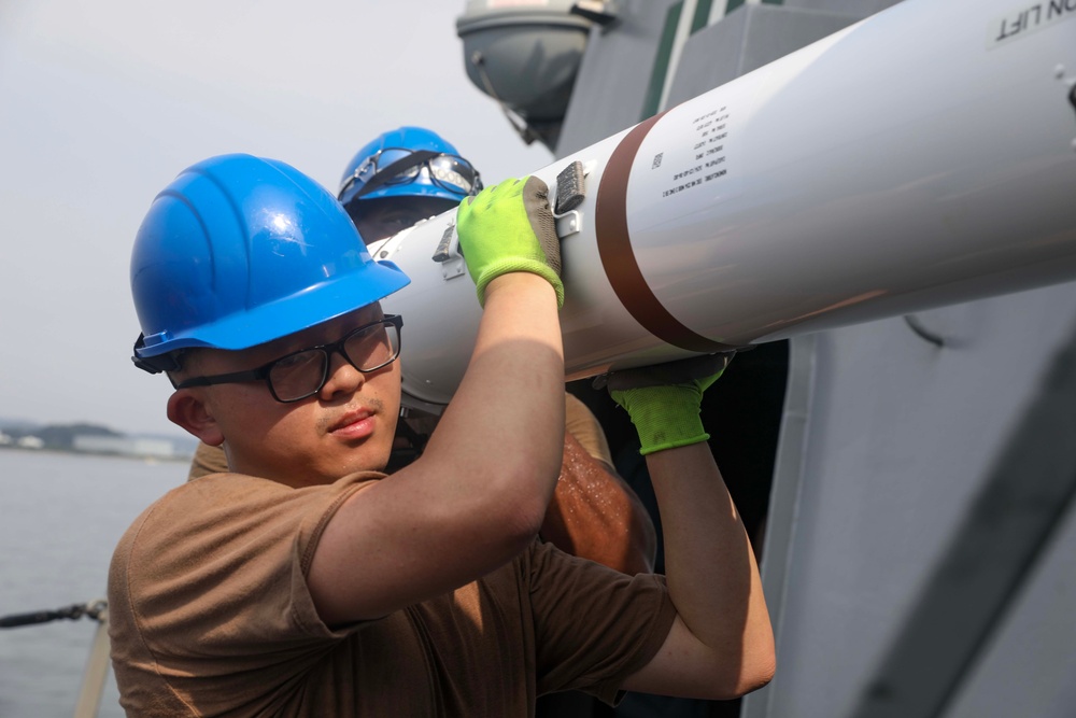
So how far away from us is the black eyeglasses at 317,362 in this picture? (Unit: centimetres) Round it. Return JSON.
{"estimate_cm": 131}

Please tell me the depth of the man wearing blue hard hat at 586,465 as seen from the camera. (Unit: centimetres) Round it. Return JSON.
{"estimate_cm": 180}

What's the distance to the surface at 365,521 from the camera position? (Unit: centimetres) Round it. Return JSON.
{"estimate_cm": 115}

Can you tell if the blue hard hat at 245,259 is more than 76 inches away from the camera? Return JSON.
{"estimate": false}

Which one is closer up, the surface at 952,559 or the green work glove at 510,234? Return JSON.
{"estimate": "green work glove at 510,234"}

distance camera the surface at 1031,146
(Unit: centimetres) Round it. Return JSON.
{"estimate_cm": 116}

